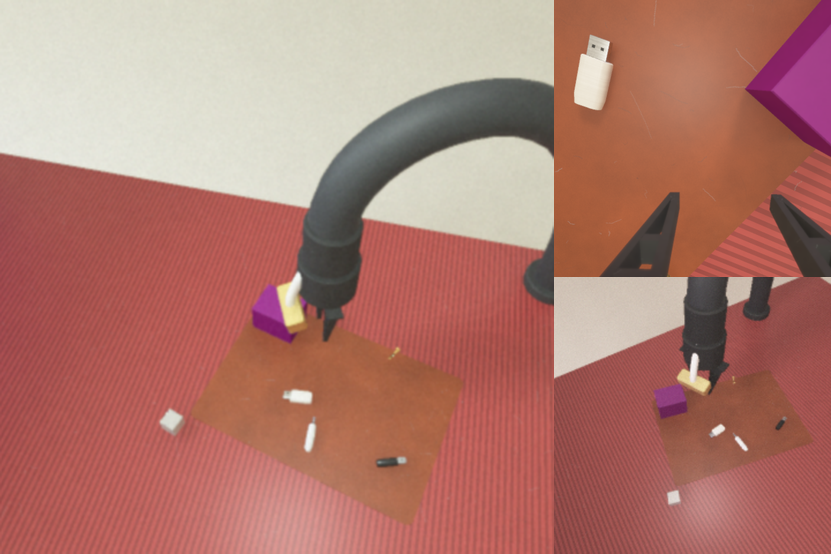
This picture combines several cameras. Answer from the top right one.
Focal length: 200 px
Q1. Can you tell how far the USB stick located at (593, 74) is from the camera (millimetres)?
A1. About 123 millimetres

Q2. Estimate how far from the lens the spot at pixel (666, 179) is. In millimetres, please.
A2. About 149 millimetres

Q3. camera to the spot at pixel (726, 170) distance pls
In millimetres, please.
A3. About 145 millimetres

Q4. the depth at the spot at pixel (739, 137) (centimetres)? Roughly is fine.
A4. About 14 centimetres

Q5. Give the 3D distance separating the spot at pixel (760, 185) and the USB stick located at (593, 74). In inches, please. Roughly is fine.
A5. About 5 inches

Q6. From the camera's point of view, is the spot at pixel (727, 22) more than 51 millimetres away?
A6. Yep

